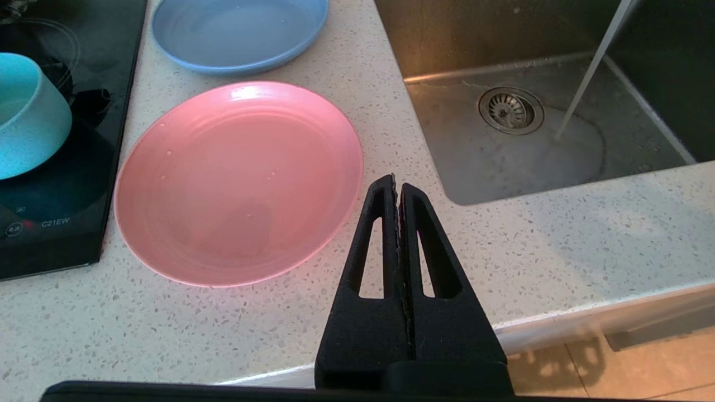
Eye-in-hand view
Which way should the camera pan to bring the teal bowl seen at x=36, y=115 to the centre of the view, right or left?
Left.
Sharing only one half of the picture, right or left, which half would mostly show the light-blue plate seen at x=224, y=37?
Left.
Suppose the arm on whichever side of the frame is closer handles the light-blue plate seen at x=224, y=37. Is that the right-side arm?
No.
